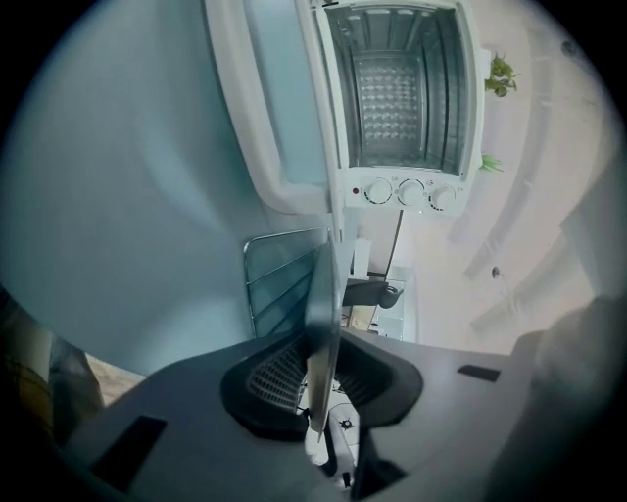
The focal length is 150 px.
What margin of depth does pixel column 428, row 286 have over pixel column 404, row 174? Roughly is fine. 288 cm.
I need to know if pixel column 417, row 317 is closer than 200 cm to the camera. No.
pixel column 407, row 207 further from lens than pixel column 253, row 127 Yes.
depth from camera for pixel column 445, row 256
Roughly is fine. 335 cm.
